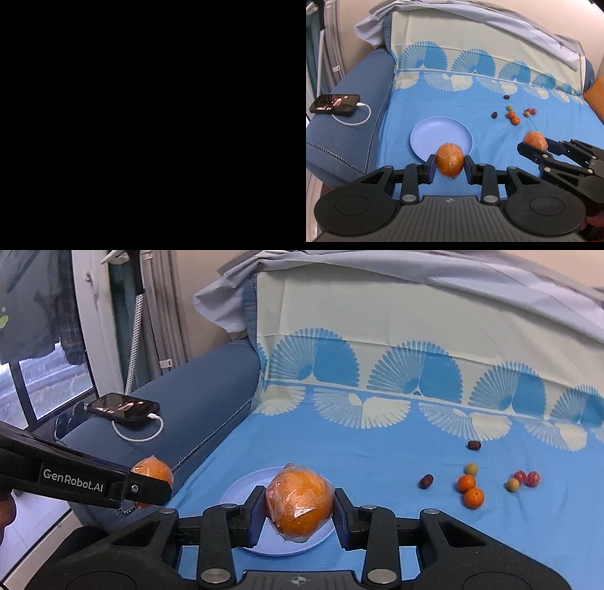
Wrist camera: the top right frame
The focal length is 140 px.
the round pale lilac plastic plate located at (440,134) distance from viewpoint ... 47.1 centimeters
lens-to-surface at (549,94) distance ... 82.5 centimeters
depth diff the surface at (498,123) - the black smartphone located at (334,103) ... 28.2 centimeters
